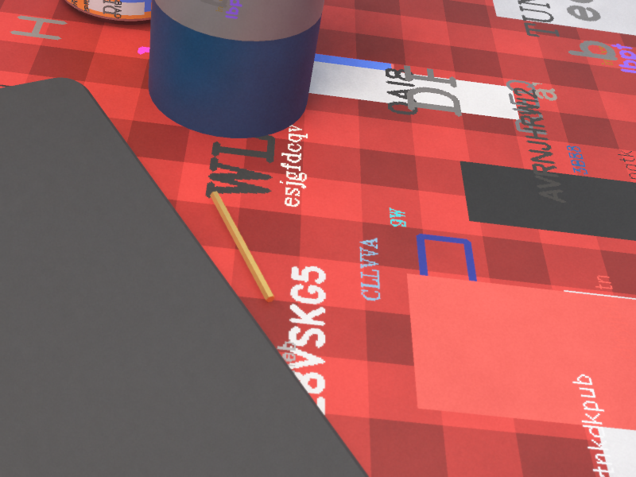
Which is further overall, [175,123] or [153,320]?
[175,123]

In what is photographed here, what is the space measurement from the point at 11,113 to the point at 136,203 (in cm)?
6.0

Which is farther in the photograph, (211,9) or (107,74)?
(107,74)

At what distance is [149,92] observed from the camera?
14.71 inches

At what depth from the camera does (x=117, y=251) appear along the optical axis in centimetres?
29.2

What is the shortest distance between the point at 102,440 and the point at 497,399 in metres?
0.11

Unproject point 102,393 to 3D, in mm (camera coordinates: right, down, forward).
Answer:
(-54, 39, 253)

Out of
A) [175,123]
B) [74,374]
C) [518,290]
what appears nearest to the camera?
[74,374]

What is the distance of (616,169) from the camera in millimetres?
381

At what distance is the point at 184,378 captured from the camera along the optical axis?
10.27 inches

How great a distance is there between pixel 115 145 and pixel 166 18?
0.05 meters

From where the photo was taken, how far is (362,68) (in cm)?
40.8

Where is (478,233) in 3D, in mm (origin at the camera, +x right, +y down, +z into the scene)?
(54, -2, 341)

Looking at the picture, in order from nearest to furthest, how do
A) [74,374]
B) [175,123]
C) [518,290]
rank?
1. [74,374]
2. [518,290]
3. [175,123]

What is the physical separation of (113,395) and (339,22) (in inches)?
9.08

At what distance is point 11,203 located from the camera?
300 mm

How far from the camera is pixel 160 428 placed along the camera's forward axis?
24.8 cm

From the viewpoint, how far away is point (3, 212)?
297 millimetres

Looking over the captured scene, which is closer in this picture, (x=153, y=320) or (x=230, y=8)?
(x=153, y=320)

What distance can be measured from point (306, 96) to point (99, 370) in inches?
6.03

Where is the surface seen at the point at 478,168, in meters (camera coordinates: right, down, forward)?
(0.058, -0.025, 0.368)

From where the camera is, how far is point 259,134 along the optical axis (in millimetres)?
363

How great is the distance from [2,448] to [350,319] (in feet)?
0.36
